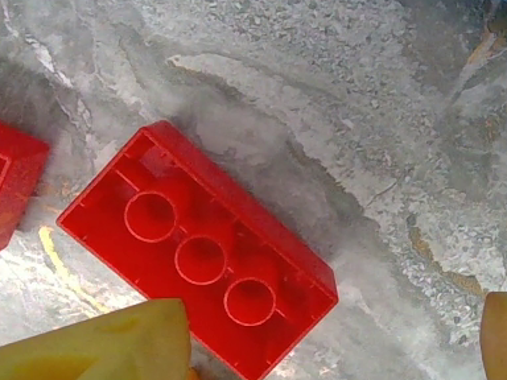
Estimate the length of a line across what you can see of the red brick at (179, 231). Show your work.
Physical size ≈ 6.4 cm
Endpoints: (106, 167), (302, 339)
Size in pixels = √((302 - 106)² + (339 - 167)²) = 261 px
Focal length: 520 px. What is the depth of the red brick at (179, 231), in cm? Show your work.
Distance = focal length · physical size / size in pixels = 520 · 6.4 / 261 = 12.8 cm
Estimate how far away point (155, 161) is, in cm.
13.4
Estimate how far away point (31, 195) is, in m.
0.143
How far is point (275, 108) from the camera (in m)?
0.144
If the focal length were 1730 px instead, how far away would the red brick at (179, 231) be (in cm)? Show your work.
Distance = focal length · physical size / size in pixels = 1730 · 6.4 / 261 = 42.4 cm
